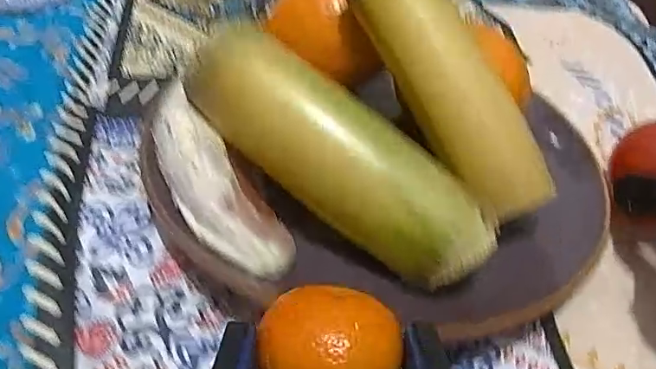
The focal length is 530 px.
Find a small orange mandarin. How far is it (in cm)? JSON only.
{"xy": [330, 345], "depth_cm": 10.3}
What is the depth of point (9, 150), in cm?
19.0
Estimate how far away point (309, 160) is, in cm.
16.3
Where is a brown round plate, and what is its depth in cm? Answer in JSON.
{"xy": [546, 250], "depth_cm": 18.8}
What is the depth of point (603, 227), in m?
0.19
